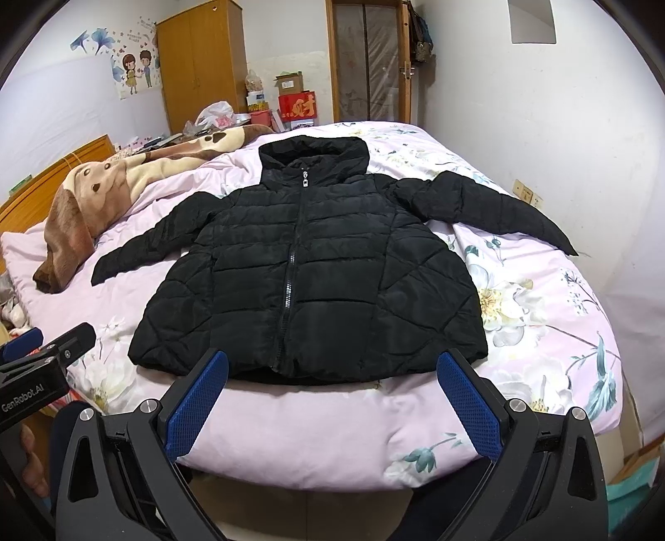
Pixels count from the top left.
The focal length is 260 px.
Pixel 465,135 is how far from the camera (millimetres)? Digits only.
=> 1582
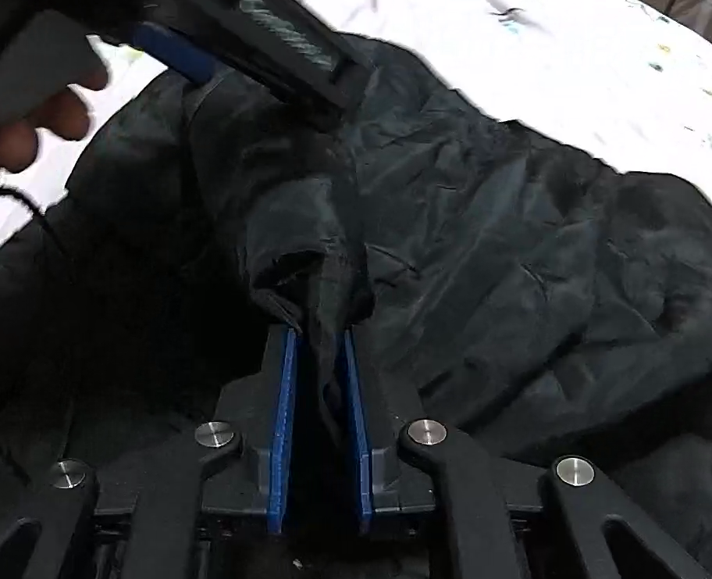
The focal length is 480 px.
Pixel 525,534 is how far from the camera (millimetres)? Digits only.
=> 75
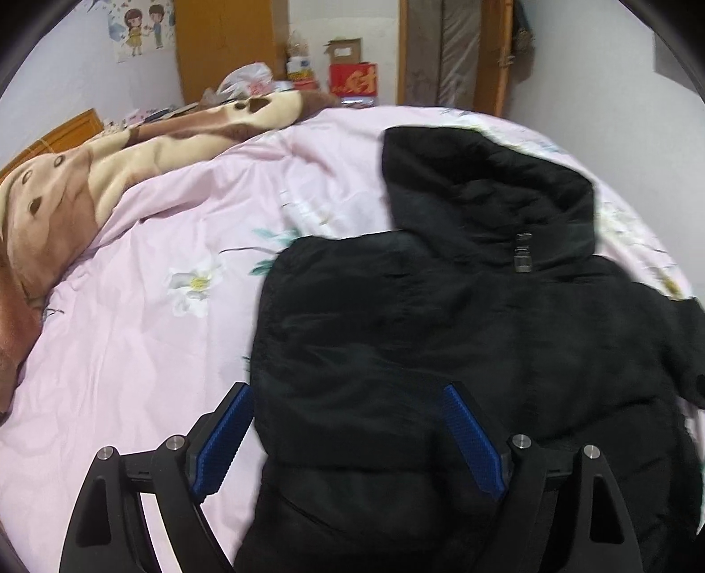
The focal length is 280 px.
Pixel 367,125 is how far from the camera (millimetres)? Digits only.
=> 658
